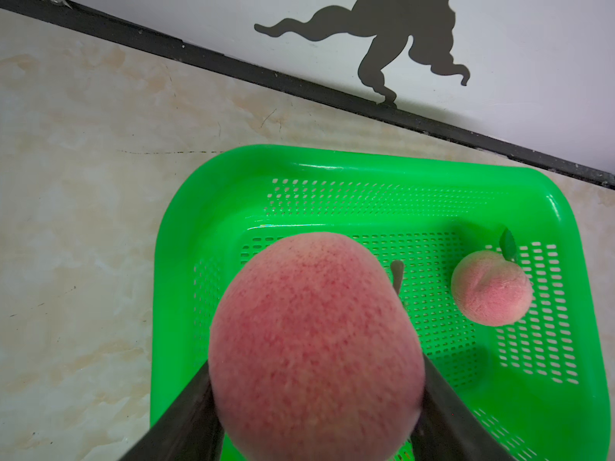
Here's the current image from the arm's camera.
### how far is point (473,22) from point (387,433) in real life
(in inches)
12.2 inches

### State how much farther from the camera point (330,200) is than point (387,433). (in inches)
6.1 inches

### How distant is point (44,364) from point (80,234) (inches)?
3.5 inches

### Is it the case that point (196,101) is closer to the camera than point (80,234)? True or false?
false

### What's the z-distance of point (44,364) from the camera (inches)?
7.6 inches

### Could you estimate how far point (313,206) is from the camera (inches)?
8.8 inches

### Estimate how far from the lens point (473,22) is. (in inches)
9.0 inches

